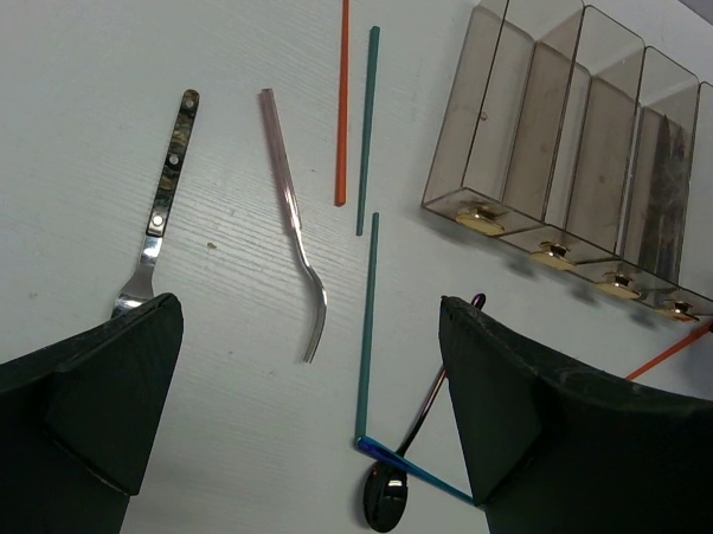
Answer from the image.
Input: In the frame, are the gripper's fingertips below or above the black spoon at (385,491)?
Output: The gripper's fingertips appear above the black spoon at (385,491) in the frame.
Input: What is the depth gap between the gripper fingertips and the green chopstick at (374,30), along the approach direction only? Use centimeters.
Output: 33.1cm along the approach axis.
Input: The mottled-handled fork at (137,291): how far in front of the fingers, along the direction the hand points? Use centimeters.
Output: Approximately 10.0cm.
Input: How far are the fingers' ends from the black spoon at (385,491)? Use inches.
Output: The gap is 10.2in.
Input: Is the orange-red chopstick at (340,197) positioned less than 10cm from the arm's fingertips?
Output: No.
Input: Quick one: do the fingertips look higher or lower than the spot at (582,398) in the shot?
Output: The fingertips are higher in the shot.
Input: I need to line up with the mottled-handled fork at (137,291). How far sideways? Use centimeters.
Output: 12.4cm left.
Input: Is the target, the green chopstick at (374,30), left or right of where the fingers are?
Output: That's right.
